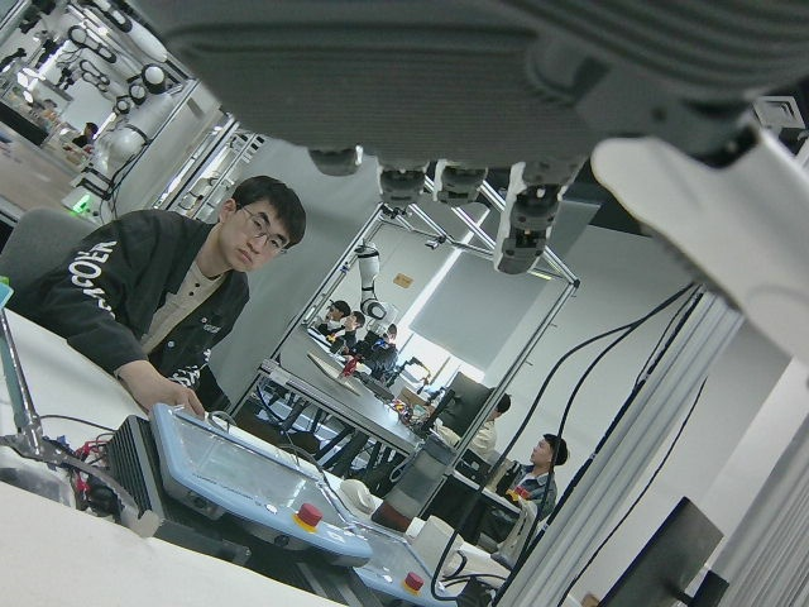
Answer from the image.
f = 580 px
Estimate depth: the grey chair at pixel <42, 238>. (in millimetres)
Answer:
Depth: 1232 millimeters.
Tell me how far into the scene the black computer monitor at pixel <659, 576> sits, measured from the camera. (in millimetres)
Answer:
I'd say 1049 millimeters.
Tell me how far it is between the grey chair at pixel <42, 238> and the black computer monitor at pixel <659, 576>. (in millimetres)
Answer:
They're about 1388 millimeters apart.
